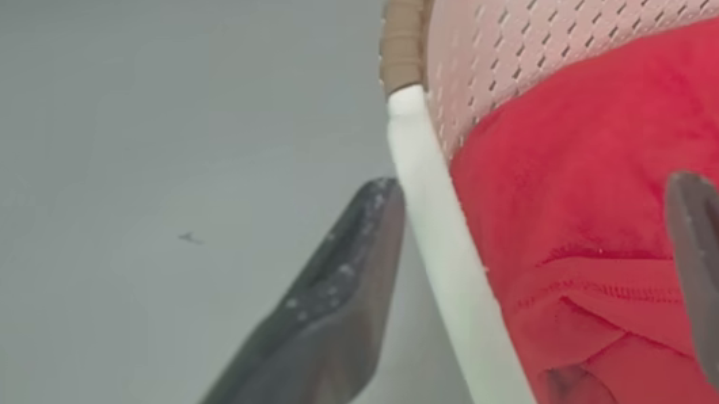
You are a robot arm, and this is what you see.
What is the Euclidean distance between the spot at pixel (421, 359) and the spot at pixel (219, 202)? (in centimeters) Number only.
12.0
The spot at pixel (421, 359) or the spot at pixel (251, 39): which one is nearer the camera?
spot at pixel (421, 359)
Range to the spot at pixel (236, 275)? (in centimeters) Number only.
33.4
